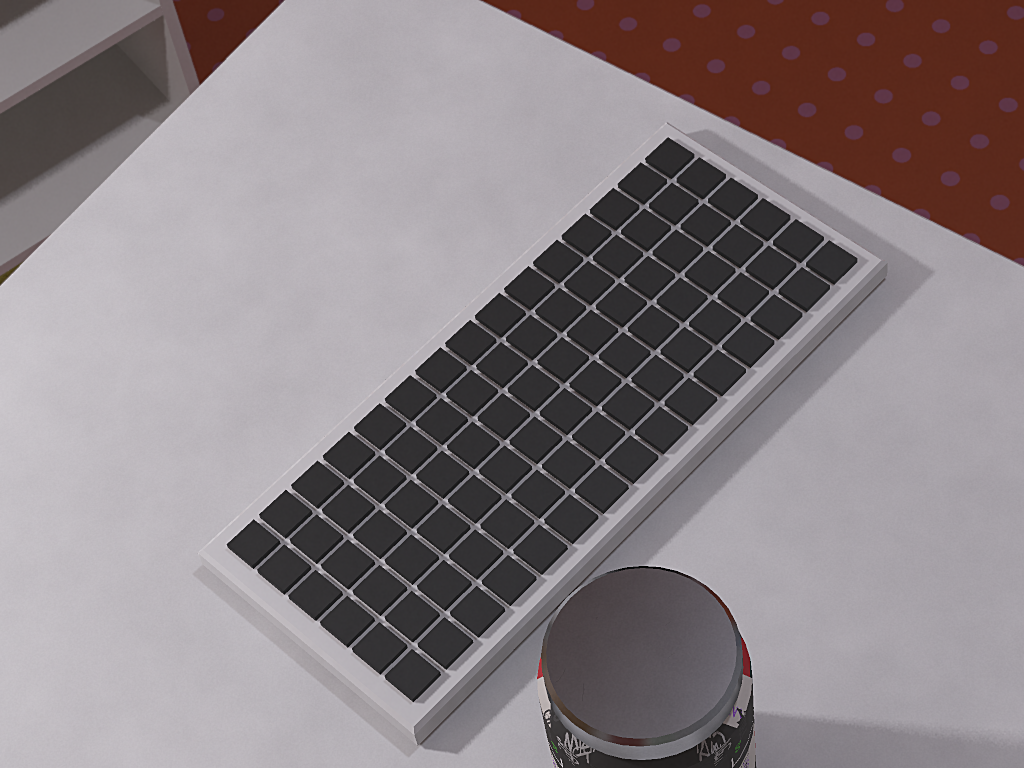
Question: Is it the jar @ column 646, row 676 or the keyboard @ column 540, row 427 that's closer to the camera?
Answer: the jar

Question: Roughly how far is the keyboard @ column 540, row 427 from the spot at column 654, row 66 in the actual scene? Measure in mm.
Answer: 1245 mm

Question: What depth does the camera see the spot at column 821, row 159 at? Measure in mm.
Answer: 2132 mm

Question: Which object lies further away from the lens, the spot at column 654, row 66 or the spot at column 643, row 641?
Answer: the spot at column 654, row 66

Question: i need the depth for the spot at column 547, row 136
Measure in mm.
Answer: 1126 mm

Question: For this image, determine the depth of the spot at column 715, row 104. Measure in mm.
Answer: 2180 mm

Question: Any idea how far the jar @ column 646, row 676 is from the spot at column 954, row 458? Measure in mm.
Answer: 235 mm

